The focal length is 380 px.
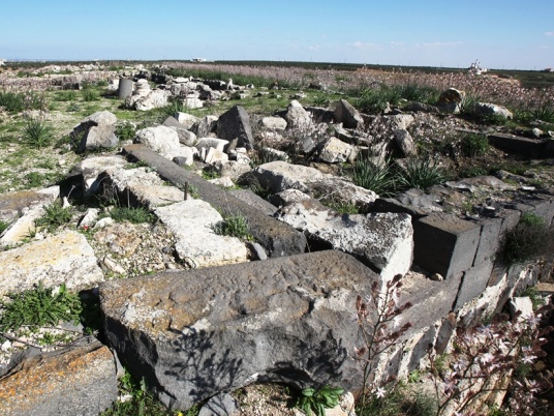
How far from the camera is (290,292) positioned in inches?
99.1

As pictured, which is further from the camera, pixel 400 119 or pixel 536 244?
pixel 400 119

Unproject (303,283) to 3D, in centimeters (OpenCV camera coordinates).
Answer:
(16, 50, 261)

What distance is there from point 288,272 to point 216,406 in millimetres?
937

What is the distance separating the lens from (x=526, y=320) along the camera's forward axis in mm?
2503

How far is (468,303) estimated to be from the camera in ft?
14.0

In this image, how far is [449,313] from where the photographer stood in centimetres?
401

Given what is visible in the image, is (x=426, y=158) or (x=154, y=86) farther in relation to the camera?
(x=154, y=86)

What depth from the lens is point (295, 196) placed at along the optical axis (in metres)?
4.09

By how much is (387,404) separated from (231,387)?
132 cm

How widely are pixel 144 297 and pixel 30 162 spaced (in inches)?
177

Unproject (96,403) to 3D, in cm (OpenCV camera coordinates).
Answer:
(-101, 108, 206)

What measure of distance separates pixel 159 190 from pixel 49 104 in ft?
25.1

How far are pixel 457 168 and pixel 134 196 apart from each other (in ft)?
15.7

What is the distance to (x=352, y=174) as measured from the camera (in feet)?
18.0

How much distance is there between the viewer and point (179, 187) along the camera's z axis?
420 centimetres

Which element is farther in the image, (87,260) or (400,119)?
(400,119)

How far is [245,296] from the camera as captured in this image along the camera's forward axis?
243 centimetres

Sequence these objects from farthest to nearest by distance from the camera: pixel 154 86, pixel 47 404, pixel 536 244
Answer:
pixel 154 86 → pixel 536 244 → pixel 47 404

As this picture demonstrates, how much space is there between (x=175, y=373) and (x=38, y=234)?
2092mm

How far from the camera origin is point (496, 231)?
398 centimetres

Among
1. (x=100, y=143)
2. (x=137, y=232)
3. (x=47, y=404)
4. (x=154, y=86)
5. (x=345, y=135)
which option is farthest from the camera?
(x=154, y=86)

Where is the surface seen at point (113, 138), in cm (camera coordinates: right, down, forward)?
(-272, -116, 600)
